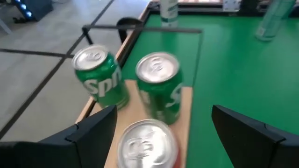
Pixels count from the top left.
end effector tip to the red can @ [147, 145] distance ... 46 mm
